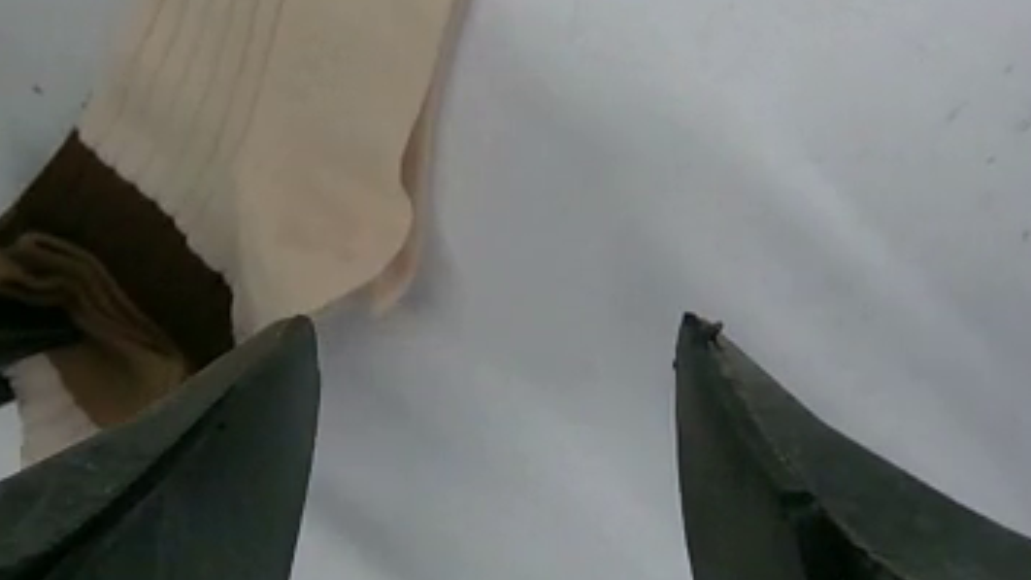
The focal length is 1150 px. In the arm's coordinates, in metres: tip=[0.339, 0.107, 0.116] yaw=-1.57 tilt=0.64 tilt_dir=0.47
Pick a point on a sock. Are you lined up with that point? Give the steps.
Sock: pixel (234, 185)
Going straight down, the gripper lands at: (670, 151)
Gap right in the image ~ -0.109 m
Gap up in the image ~ -0.018 m
Image right, in the arm's axes = (cos(yaw), sin(yaw)) = (cos(-1.57), sin(-1.57)) = (0.001, -1.000)
Image up, in the arm's axes = (-sin(yaw), cos(yaw)) = (1.000, 0.001)
Move = gap right * image right + gap up * image up = -0.109 * (0.001, -1.000) + (-0.018) * (1.000, 0.001) = (-0.018, 0.109) m
Goal = tip + move = (0.339, 0.107) + (-0.018, 0.109) = (0.321, 0.216) m
Length of the move = sqrt((-0.018)**2 + 0.109**2) = 0.110 m
Lined up (within 0.02 m)? 0.110 >= 0.02, so no
